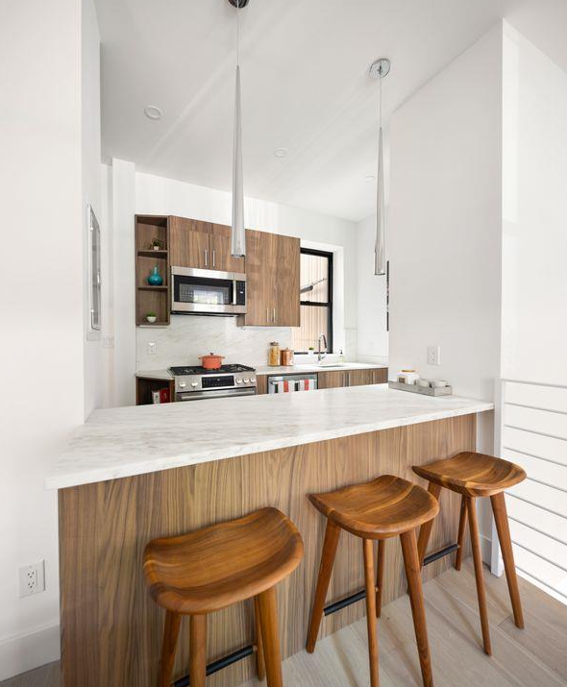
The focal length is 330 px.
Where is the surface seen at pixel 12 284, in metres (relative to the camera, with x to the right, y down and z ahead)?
(-1.02, -0.22, 1.25)

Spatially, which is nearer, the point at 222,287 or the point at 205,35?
the point at 205,35

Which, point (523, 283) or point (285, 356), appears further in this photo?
point (285, 356)

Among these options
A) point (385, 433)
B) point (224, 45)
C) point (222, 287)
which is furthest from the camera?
point (222, 287)

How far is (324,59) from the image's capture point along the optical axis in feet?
6.24

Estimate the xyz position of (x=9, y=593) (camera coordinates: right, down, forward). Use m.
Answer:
(-1.03, 0.94, 1.25)

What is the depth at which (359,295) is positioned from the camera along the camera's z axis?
4675 millimetres

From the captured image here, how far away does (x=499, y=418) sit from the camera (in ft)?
5.58

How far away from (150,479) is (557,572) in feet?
8.28

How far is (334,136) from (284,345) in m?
2.27

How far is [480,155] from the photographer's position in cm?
177

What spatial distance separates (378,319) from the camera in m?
4.34

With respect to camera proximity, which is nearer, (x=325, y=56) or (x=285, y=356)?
(x=325, y=56)

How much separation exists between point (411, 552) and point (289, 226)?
148 inches

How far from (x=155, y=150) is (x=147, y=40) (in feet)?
3.78

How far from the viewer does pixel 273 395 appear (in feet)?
5.91

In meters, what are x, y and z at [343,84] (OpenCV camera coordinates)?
(0.38, -1.65, 2.09)

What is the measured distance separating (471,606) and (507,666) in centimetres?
27

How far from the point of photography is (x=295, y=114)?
2.40m

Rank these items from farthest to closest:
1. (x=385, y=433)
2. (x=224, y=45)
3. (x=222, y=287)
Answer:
(x=222, y=287), (x=224, y=45), (x=385, y=433)

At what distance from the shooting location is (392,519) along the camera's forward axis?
110cm

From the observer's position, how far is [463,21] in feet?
5.49

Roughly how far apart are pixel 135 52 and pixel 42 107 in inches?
37.9
